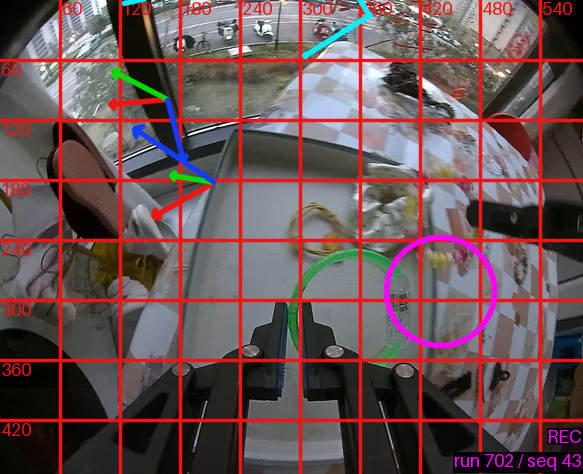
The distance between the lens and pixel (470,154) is thirty centimetres.
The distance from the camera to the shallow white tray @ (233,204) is twenty-one centimetres.
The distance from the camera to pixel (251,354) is eight centimetres.
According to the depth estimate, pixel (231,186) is twenty-one centimetres from the camera.
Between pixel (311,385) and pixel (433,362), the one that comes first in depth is pixel (311,385).
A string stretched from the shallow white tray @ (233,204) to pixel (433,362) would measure twenty-seven centimetres.
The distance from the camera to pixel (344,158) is twenty-one centimetres.
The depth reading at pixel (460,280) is twenty-two centimetres.
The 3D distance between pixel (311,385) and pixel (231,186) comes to nineteen centimetres.
